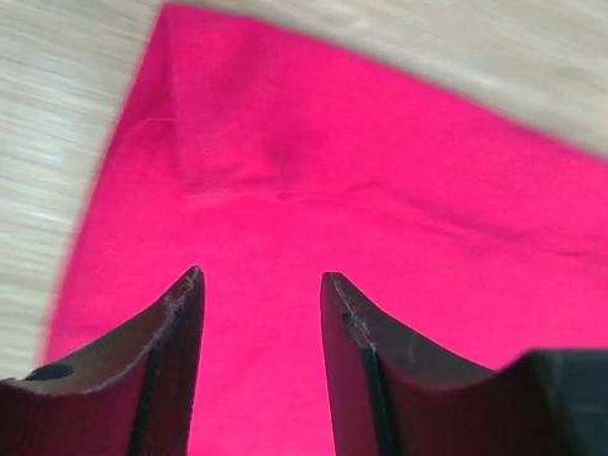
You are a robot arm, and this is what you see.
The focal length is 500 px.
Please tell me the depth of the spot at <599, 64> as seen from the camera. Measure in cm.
Around 26 centimetres
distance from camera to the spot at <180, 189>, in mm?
Around 247 millimetres
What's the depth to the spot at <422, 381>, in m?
Around 0.07 metres
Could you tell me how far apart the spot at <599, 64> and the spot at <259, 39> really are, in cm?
Around 18 centimetres
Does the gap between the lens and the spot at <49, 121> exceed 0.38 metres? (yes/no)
No
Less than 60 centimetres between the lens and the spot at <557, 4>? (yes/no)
Yes
